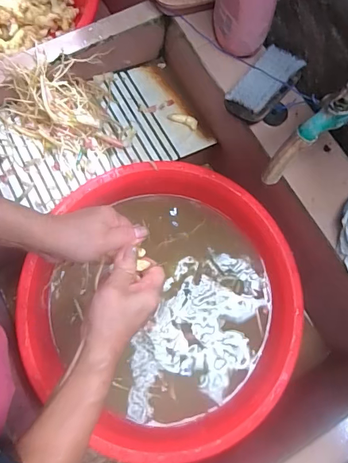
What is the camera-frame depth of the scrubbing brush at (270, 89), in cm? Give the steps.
Opposite edges: (290, 53), (236, 117)
Real size across the view ≈ 12.0 cm
Size in pixels = √((290 - 236)² + (117 - 53)²) = 84 px
Focal length ≈ 400 px
Distance = focal length × real size / size in pixels = 400 × 12.0 / 84 = 57.1 cm
